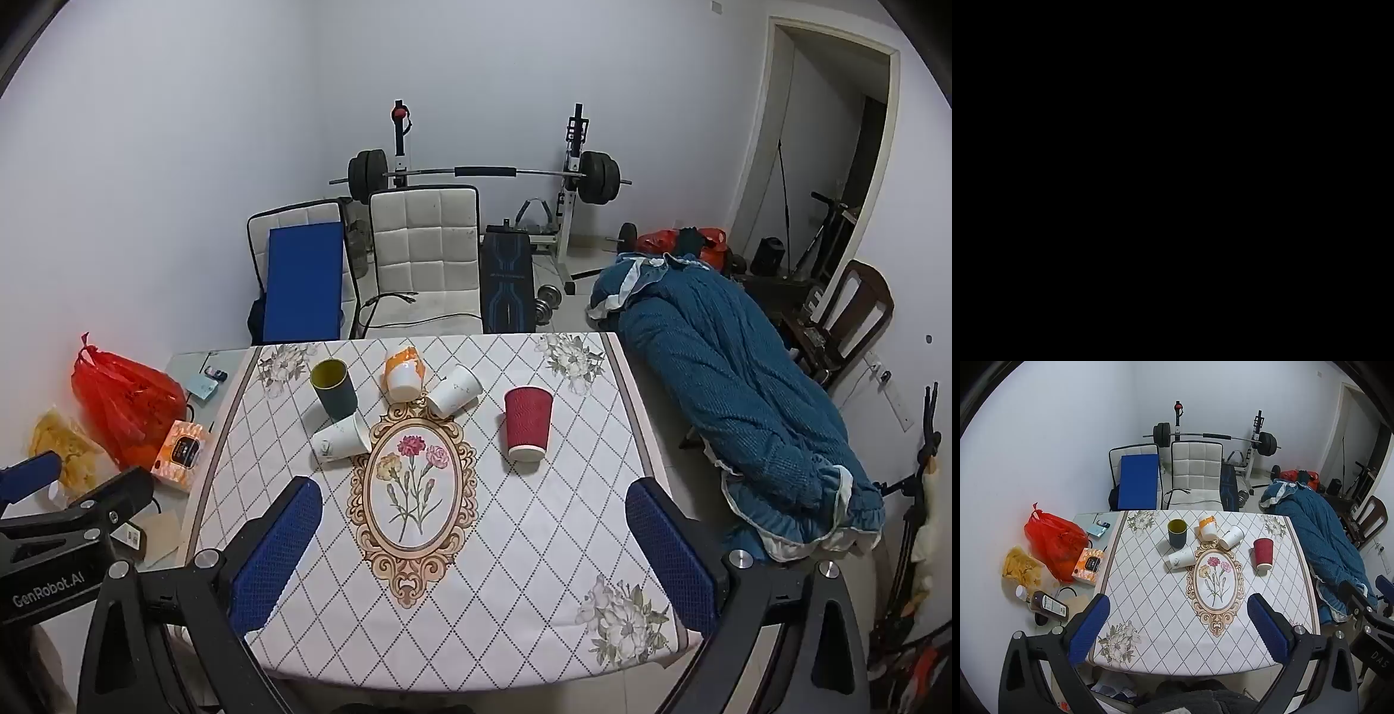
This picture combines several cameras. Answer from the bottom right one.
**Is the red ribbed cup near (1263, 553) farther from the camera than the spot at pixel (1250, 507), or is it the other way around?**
the spot at pixel (1250, 507)

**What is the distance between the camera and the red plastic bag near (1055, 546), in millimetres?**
518mm, roughly.

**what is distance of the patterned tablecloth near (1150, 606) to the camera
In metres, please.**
0.539m or so.

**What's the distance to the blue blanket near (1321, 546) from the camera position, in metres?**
Approximately 1.027m.

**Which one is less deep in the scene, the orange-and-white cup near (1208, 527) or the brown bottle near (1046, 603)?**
The brown bottle is closest.

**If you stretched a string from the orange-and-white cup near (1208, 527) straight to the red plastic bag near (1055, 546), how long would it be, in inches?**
Estimated: 24.0in.

